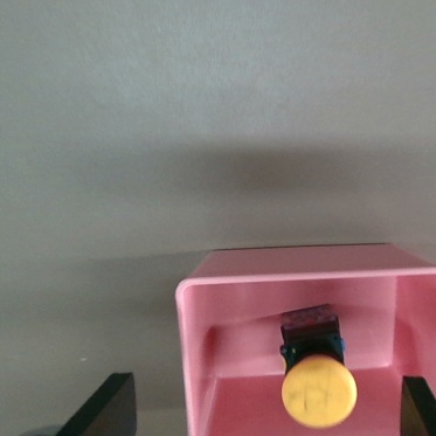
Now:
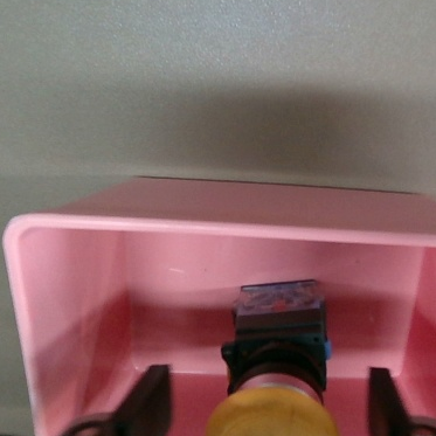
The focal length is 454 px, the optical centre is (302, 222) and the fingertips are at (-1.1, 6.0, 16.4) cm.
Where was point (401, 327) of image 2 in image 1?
[388, 331]
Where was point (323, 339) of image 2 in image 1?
[339, 338]
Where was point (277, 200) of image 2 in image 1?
[305, 257]
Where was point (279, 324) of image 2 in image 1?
[312, 331]
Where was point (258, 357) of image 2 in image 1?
[303, 350]
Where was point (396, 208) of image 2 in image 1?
[373, 255]
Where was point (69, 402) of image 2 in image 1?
[197, 397]
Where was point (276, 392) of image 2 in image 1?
[319, 361]
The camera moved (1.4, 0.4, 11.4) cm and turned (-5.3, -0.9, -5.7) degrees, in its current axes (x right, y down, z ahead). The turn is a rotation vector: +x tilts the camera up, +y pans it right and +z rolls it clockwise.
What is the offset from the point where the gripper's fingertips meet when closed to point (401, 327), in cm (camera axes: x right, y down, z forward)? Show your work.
Same point in image 1: (388, 331)
Lens distortion: small
Without the rotation = (388, 331) rotated by (5.3, 0.9, 5.7) degrees = (385, 296)
Disparity in y = 296 - 327 = -31 px
Pixels from centre = 296 - 222 = 74 px
Depth = (focal length * move down - pixels from centre * move ahead) / disparity = (454 * 0.4 - 74 * 11.4) / (-31) = (181.6 - 843.6) / (-31) = -662 / (-31) = 21.4 cm
Right of the camera = (x - centre x) * depth / focal length = (401 - 302) * 21.4 / 454 = 4.7 cm
Down from the camera = (y - centre y) * depth / focal length = (327 - 222) * 21.4 / 454 = 4.9 cm
From the fingertips = (right, down, depth) - fingertips = (4.7, 4.9, 21.4) - (-1.1, 6.0, 16.4) = (5.8, -1.1, 5.0) cm
Between the fingers? no
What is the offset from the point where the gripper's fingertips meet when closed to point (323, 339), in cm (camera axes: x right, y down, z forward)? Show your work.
Same point in image 1: (339, 338)
Lens distortion: small
Without the rotation = (339, 338) rotated by (5.3, 0.9, 5.7) degrees = (336, 298)
Disparity in y = 298 - 339 = -41 px
Pixels from centre = 298 - 222 = 76 px
Depth = (focal length * move down - pixels from centre * move ahead) / disparity = (454 * 0.4 - 76 * 11.4) / (-41) = (181.6 - 866.4) / (-41) = -684.8 / (-41) = 16.7 cm
Right of the camera = (x - centre x) * depth / focal length = (323 - 302) * 16.7 / 454 = 0.8 cm
Down from the camera = (y - centre y) * depth / focal length = (339 - 222) * 16.7 / 454 = 4.3 cm
From the fingertips = (right, down, depth) - fingertips = (0.8, 4.3, 16.7) - (-1.1, 6.0, 16.4) = (1.9, -1.7, 0.3) cm
Between the fingers? maybe
